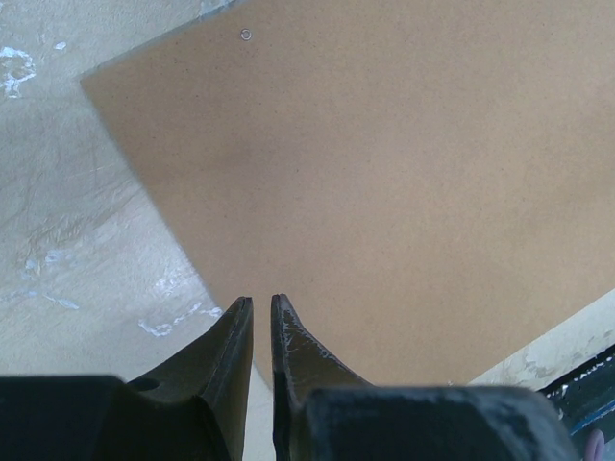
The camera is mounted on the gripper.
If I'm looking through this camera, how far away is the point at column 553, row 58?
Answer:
Its depth is about 253mm.
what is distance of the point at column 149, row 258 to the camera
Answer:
About 209mm from the camera.
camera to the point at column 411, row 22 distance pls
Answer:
About 215mm from the camera.
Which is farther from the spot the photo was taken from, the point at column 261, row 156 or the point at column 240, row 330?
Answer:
I think the point at column 261, row 156.
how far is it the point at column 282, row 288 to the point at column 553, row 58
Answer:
Close to 212mm.
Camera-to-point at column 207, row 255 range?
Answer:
That's 218mm.
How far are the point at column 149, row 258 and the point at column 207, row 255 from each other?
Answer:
Estimated: 29mm.
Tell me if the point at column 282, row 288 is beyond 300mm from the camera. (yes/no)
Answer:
No
